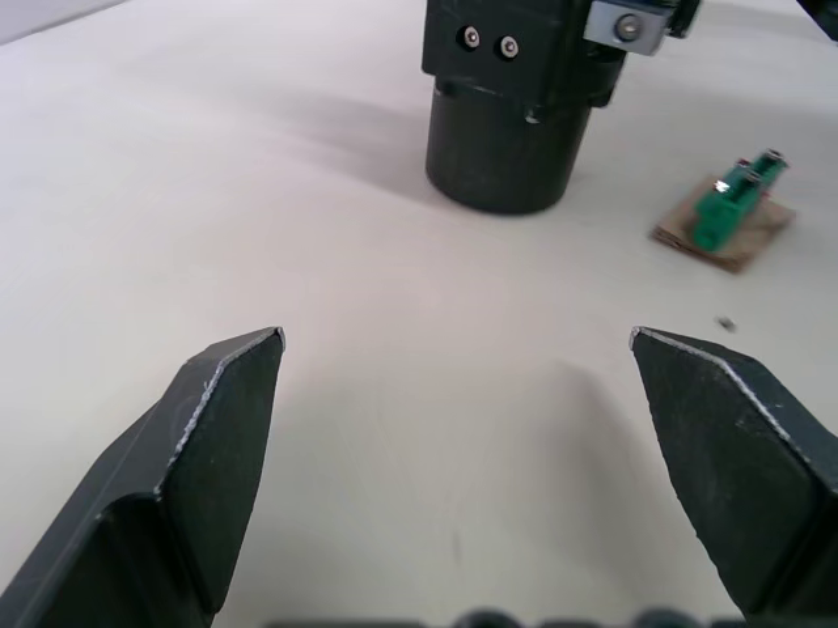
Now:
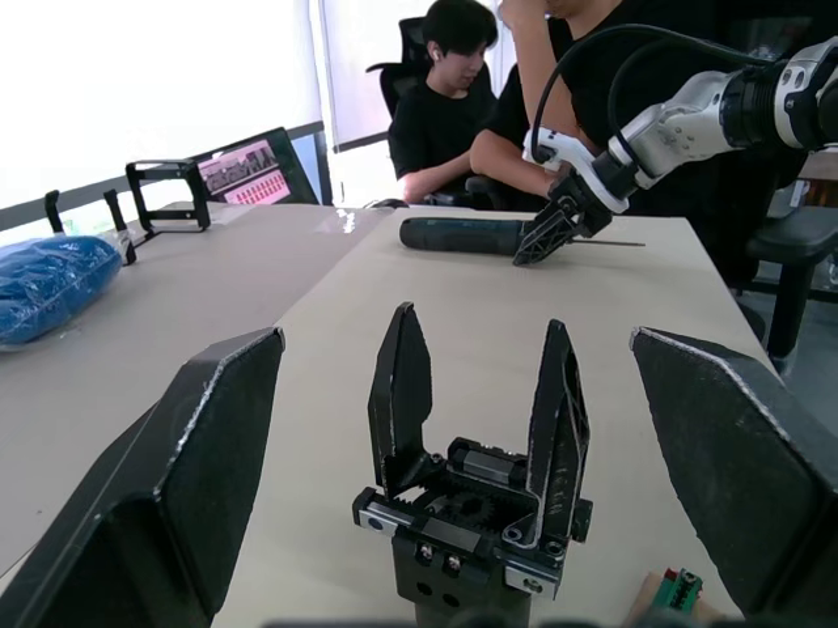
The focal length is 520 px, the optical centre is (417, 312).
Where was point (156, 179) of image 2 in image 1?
out of view
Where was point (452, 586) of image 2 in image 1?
[510, 21]
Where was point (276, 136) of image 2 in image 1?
out of view
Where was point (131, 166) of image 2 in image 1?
out of view
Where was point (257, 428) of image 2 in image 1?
on the gripper
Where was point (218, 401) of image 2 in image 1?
on the gripper
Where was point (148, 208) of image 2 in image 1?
out of view
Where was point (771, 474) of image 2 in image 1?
on the gripper
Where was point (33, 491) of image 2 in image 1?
out of view
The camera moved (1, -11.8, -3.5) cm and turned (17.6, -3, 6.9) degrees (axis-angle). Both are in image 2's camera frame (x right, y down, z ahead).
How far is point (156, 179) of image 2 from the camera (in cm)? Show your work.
Match in image 1: out of view, so can't triangulate
Depth by eye ≈ 70.8 cm
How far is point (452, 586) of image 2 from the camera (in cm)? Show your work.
Match in image 1: (510, 21)
Lens distortion: small
Corrected for the turn = (510, 21) rotated by (-17.6, 3, -6.9) degrees = (503, 194)
Shift in y = 194 - 586 = -392 px
Pixels from centre = 194 - 312 = -118 px
Depth = (focal length × move down - pixels from centre × move ahead) / shift = (520 × (-11.8) - (-118) × (-3.5)) / (-392) = (-6136 - 413) / (-392) = -6549 / (-392) = 16.7 cm
